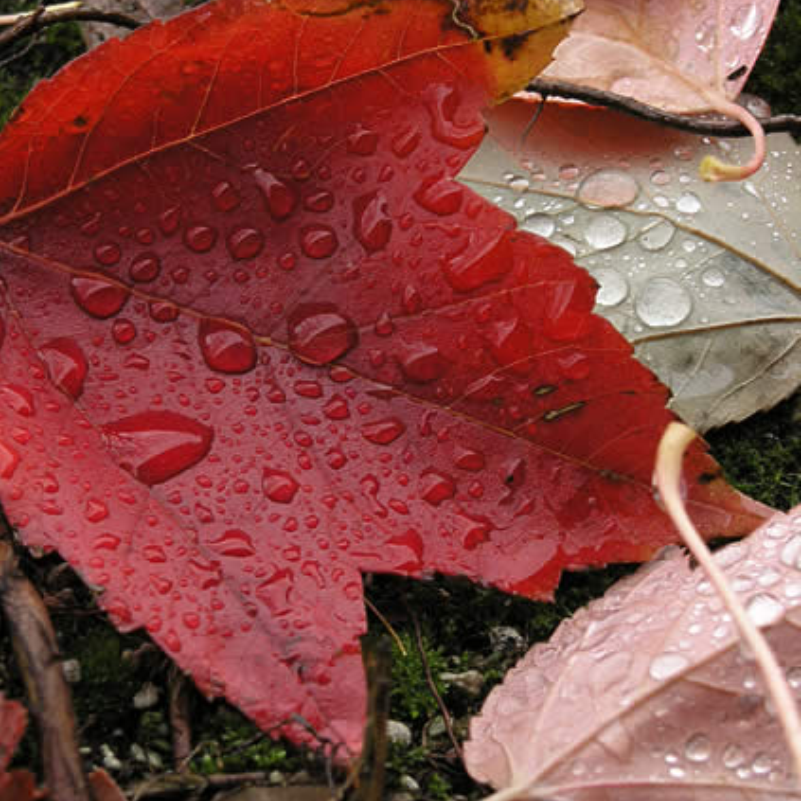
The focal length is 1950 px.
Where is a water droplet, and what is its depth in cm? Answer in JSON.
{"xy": [158, 444], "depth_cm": 16.4}
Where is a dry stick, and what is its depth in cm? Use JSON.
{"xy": [44, 714], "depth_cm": 15.6}
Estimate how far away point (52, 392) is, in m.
0.165
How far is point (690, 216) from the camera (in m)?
0.186
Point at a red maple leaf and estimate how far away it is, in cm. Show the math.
Position in the image: (290, 338)
Opposite edges: (57, 76), (534, 593)
Apparent size = sqrt((534 - 57)**2 + (593 - 76)**2) = 703 px
Physical size ~ 5.9 cm
Depth = focal length * physical size / apparent size = 1950 * 5.9 / 703 = 16.4 cm
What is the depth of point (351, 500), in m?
0.163
